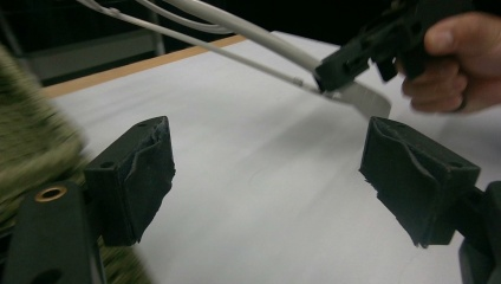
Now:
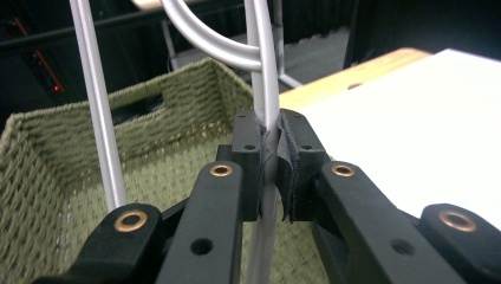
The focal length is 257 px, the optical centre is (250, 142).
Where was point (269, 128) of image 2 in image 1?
moved
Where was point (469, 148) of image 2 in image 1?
[275, 90]
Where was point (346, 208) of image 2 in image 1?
on the gripper
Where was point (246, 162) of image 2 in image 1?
on the gripper
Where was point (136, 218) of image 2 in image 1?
on the gripper
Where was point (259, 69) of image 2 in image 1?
moved
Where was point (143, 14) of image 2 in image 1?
out of view
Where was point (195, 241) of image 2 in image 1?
on the gripper
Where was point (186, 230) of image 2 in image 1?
on the gripper
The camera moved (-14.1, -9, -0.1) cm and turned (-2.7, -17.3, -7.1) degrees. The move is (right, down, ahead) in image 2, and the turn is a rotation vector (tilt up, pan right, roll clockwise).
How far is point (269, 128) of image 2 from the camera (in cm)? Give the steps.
Match in image 1: it moved, so can't triangulate
Depth by eye ~ 11.0 cm
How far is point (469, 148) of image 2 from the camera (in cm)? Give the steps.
Match in image 1: (275, 90)
Lens distortion: small
Corrected for the turn = (275, 90) rotated by (2.7, 17.3, 7.1) degrees = (367, 81)
Disparity in x = 367 - 469 = -102 px
Pixels from centre = 367 - 250 = 117 px
Depth = (focal length * move right - pixels from centre * move ahead) / disparity = (257 * (-14.1) - 117 * (-0.1)) / (-102) = (-3623.7 - (-11.7)) / (-102) = -3612 / (-102) = 35.4 cm
